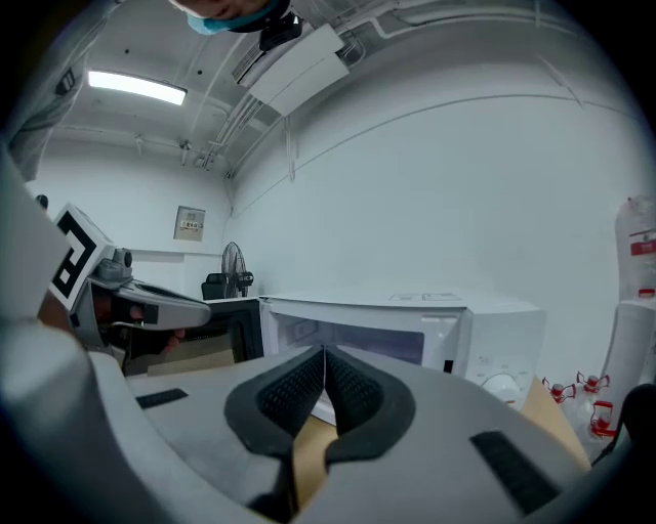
Q1. If I'm looking through this camera, how far away is the point at (304, 149)? Roughly is fine.
A1. Maybe 126 centimeters.

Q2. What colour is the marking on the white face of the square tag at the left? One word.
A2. Black

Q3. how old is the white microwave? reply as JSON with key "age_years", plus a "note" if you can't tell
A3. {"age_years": null, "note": "can't tell the microwave's age from the photo"}

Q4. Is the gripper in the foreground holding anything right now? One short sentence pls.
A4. No, its black fingertips are together with nothing visible between them.

